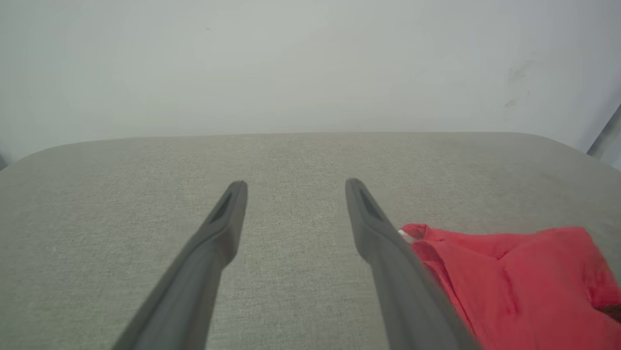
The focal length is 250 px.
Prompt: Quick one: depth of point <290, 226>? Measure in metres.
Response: It's about 0.259 m away.

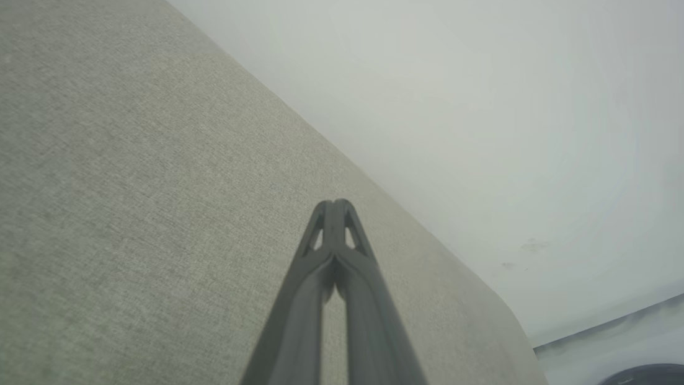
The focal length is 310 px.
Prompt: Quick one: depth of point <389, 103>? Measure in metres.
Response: It's about 0.614 m away.

